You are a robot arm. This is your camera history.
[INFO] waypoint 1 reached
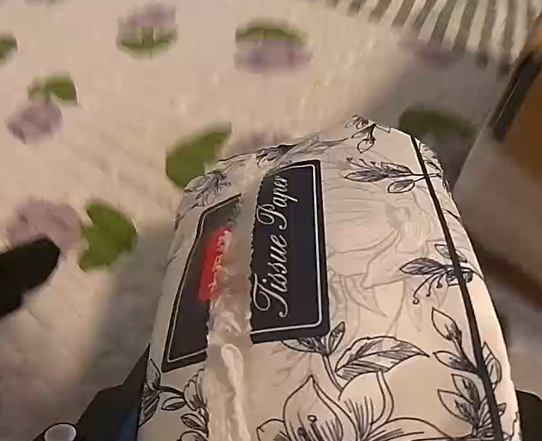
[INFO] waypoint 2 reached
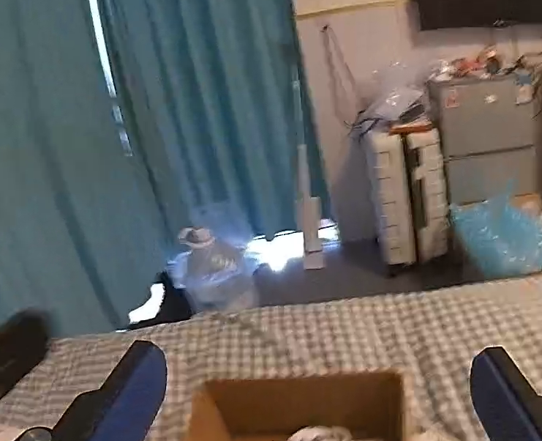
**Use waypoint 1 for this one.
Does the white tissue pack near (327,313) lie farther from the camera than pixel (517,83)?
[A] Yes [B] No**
B

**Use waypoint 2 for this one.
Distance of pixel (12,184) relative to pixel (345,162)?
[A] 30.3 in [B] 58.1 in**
B

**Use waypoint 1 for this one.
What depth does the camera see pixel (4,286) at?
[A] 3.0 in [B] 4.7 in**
B

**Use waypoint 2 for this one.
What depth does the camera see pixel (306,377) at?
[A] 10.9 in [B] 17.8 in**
B

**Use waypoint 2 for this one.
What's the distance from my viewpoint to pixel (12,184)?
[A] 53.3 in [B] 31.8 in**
A

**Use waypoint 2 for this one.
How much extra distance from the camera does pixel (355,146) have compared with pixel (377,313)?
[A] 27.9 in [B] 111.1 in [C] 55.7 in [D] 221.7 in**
C

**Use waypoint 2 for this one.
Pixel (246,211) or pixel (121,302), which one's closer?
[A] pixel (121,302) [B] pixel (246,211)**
A

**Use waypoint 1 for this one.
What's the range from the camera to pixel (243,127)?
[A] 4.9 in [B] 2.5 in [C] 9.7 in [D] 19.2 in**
C

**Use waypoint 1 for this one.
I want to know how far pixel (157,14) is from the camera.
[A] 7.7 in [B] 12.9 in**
B

